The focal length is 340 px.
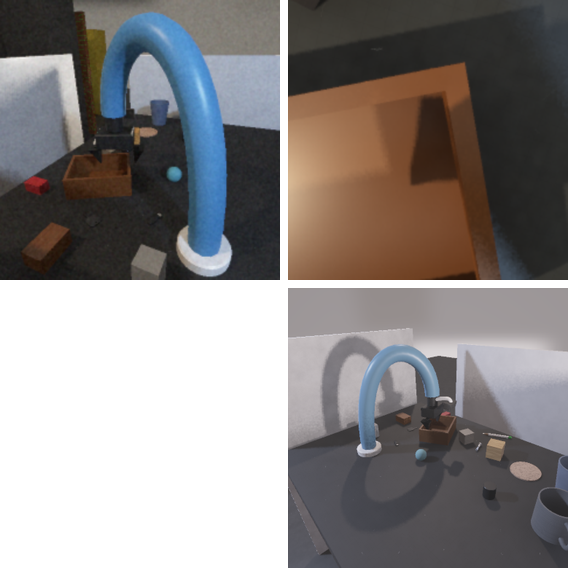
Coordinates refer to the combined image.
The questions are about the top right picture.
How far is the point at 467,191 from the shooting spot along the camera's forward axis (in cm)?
10.5

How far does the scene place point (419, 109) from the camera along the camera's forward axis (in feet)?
0.50

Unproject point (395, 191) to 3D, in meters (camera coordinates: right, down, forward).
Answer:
(-0.015, 0.024, 0.161)

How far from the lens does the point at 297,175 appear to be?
0.16 metres

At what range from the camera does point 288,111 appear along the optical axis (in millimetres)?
101

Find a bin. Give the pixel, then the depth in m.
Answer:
[288,244], 0.166 m

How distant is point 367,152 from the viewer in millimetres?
157

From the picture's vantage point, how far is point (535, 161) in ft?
0.53

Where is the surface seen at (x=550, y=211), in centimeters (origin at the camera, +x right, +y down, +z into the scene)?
(6.0, 3.5, 16.6)

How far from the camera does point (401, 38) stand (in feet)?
0.49

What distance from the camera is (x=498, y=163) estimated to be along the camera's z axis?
16.1cm
